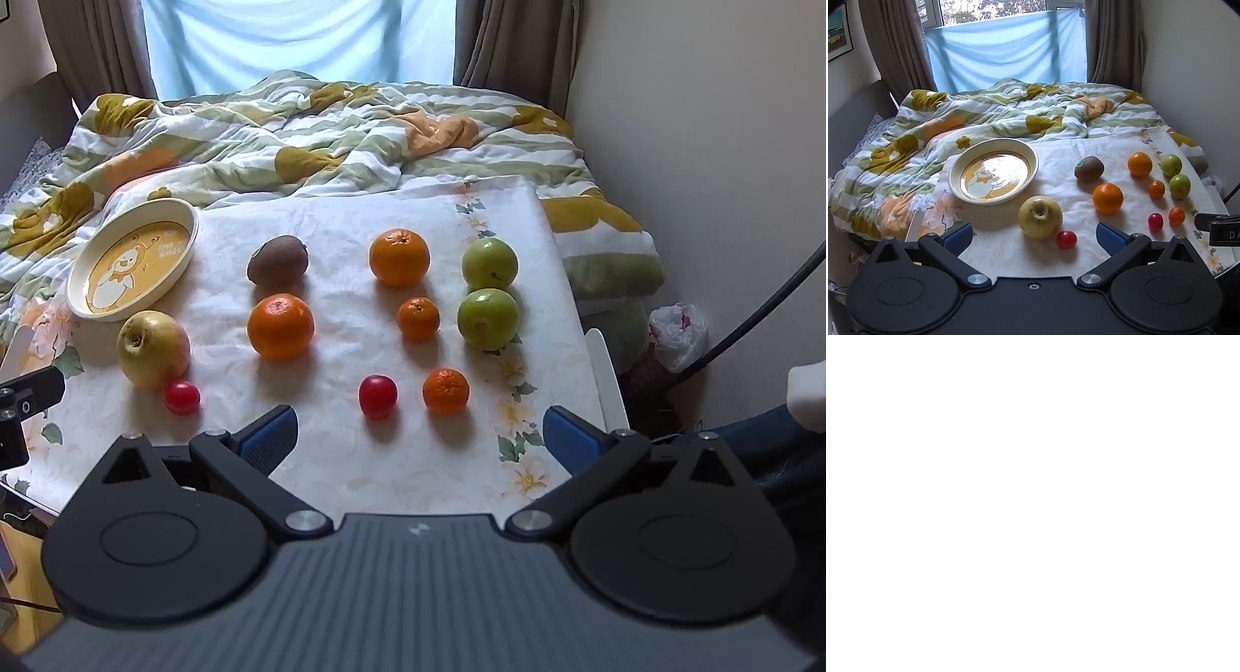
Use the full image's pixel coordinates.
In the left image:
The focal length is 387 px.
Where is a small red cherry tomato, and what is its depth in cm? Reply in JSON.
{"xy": [182, 396], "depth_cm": 26.7}
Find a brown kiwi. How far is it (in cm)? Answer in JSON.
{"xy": [278, 262], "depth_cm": 34.2}
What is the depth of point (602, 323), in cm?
62.4
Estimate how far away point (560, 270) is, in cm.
37.5
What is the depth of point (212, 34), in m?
1.08
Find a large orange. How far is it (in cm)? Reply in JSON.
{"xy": [279, 327], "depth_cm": 29.3}
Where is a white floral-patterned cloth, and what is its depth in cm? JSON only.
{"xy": [361, 217], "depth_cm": 43.3}
